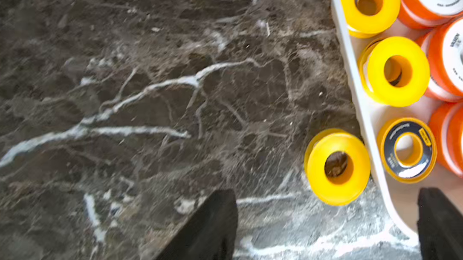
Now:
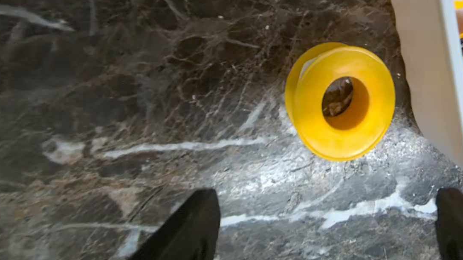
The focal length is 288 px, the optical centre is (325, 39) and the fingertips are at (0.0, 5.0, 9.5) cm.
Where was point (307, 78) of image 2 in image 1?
[315, 153]
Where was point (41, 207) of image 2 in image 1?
[173, 240]
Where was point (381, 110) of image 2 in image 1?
[362, 171]
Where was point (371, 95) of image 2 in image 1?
[354, 162]
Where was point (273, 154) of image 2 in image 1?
[299, 204]
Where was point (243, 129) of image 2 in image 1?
[280, 188]
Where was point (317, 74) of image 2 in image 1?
[320, 150]
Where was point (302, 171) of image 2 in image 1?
[319, 215]
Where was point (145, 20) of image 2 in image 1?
[225, 127]
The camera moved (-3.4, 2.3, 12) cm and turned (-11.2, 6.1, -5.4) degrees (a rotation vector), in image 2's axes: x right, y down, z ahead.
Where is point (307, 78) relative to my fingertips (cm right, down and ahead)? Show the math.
Same point in image 1: (315, 153)
Lens distortion: small
With the camera's turn undone = (315, 153) rotated by (11.2, -6.1, 5.4) degrees = (278, 90)
Parallax in x = 278 − 307 = -29 px
Pixels from centre = 278 − 325 = -47 px
Depth = (focal length × move right − pixels from centre × move ahead) ÷ parallax = (288 × (-3.4) − (-47) × 12) ÷ (-29) = (-979.2 − (-564)) ÷ (-29) = -415.2 ÷ (-29) = 14.3 cm
Right of the camera = (x − centre x) × depth ÷ focal length = (307 − 325) × 14.3 ÷ 288 = -0.9 cm
Down from the camera = (y − centre y) × depth ÷ focal length = (78 − 39) × 14.3 ÷ 288 = 1.9 cm
Offset = (right, down, depth) − fingertips = (-0.9, 1.9, 14.3) − (0.0, 5.0, 9.5) = (-0.9, -3.1, 4.8) cm
Between the fingers? no
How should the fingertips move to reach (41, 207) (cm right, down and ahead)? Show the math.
Same point in image 1: (173, 240)
Lens distortion: small
With the camera's turn undone = (173, 240) rotated by (11.2, -6.1, 5.4) degrees = (135, 160)
Parallax in x = 135 − 41 = 94 px
Pixels from centre = 135 − 325 = -190 px
Depth = (focal length × move right − pixels from centre × move ahead) ÷ parallax = (288 × (-3.4) − (-190) × 12) ÷ 94 = (-979.2 − (-2280)) ÷ 94 = 1300.8 ÷ 94 = 13.8 cm
Right of the camera ≈ -13.6 cm
Down from the camera ≈ 7.6 cm
Offset = (right, down, depth) − fingertips = (-13.6, 7.6, 13.8) − (0.0, 5.0, 9.5) = (-13.6, 2.6, 4.3) cm
Between the fingers? no
